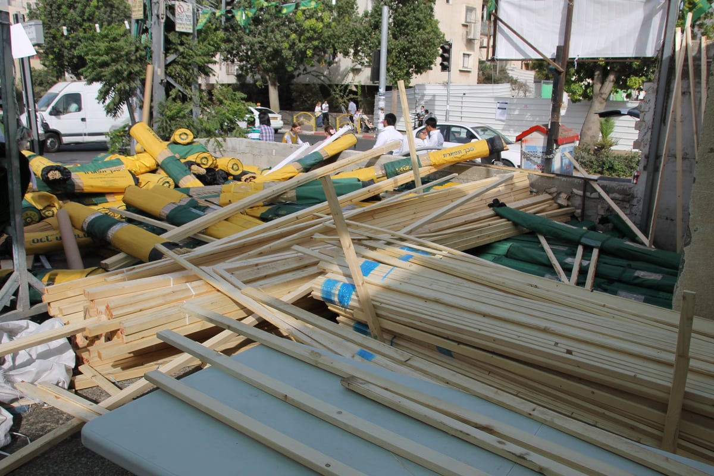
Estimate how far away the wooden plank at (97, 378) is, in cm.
413.7
